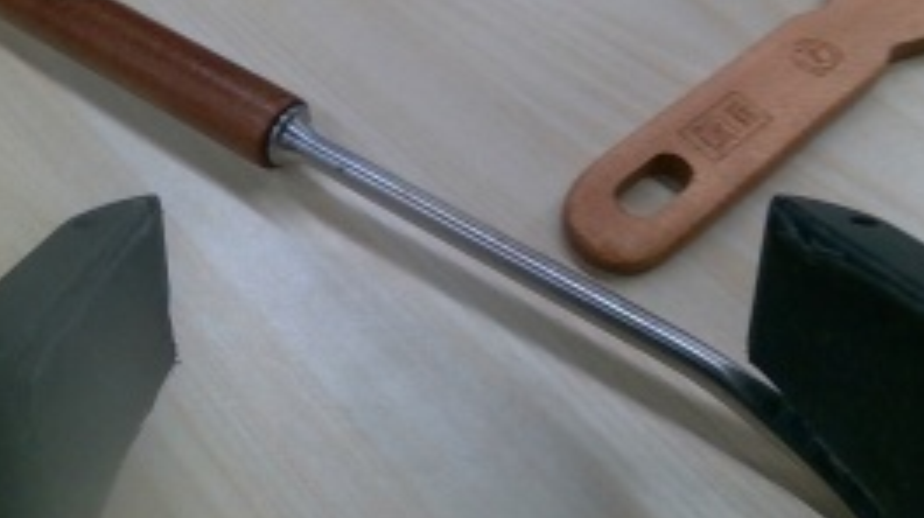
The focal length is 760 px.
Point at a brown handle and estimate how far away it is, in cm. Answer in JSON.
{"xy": [138, 54], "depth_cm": 17.2}
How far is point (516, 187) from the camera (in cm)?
17.1
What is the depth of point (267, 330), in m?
0.152
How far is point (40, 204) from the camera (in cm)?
16.9
